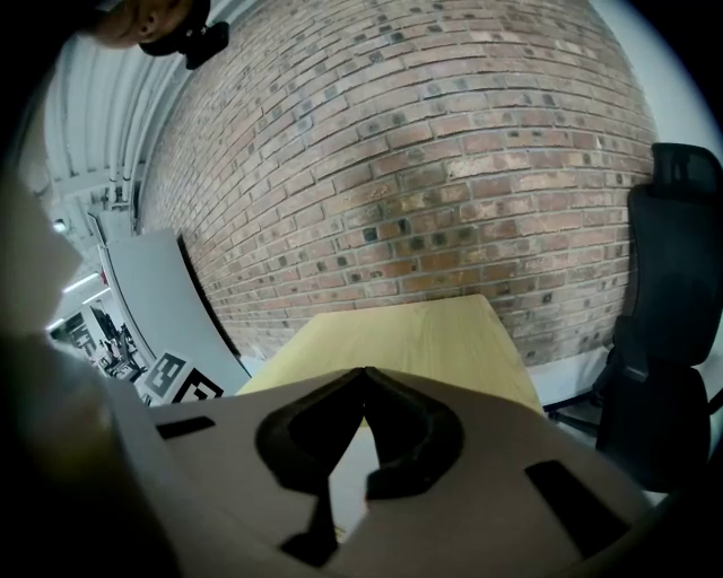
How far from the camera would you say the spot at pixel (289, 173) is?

The camera is 49.2cm from the spot at pixel (289, 173).

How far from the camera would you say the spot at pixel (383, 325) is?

The camera is 47.0cm from the spot at pixel (383, 325).

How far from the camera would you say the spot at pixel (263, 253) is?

The camera is 66.7cm from the spot at pixel (263, 253).

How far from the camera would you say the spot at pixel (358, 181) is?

The camera is 44.6cm from the spot at pixel (358, 181).

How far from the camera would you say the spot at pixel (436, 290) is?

The camera is 50.5cm from the spot at pixel (436, 290).

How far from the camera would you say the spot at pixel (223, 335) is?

The camera is 121.0cm from the spot at pixel (223, 335).

